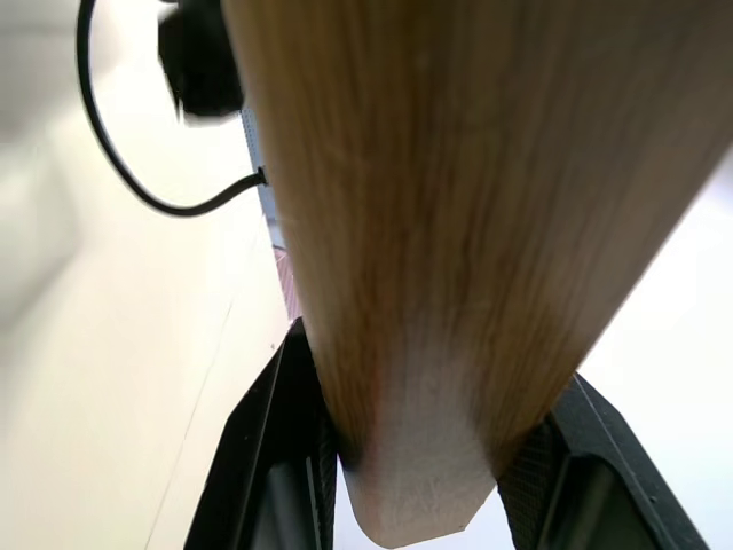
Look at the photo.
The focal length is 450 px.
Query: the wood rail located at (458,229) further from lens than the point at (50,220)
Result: Nope.
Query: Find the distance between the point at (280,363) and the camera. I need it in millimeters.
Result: 70 mm.
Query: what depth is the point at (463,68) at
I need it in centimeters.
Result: 3.2 cm.
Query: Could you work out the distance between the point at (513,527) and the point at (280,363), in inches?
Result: 1.8 in.
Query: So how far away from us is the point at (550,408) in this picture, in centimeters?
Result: 6.1 cm.
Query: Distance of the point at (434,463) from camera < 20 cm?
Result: Yep.
